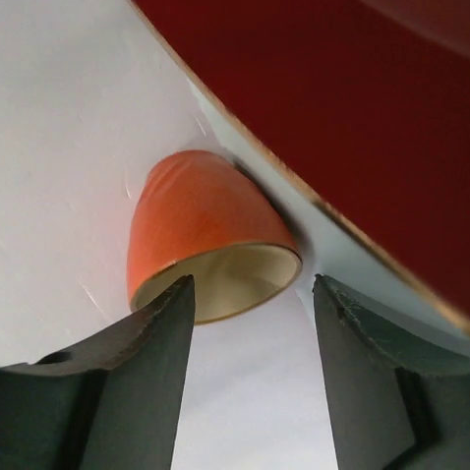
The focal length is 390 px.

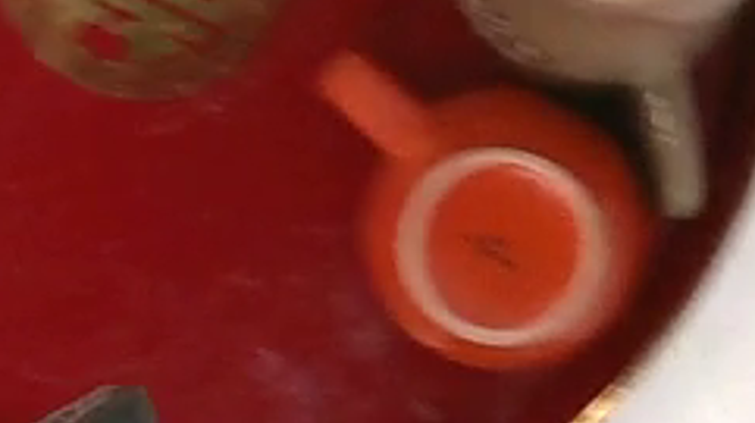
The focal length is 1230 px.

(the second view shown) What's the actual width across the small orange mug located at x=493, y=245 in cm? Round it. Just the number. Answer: 6
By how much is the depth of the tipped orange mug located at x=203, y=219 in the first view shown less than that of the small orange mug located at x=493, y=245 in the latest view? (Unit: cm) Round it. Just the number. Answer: 11
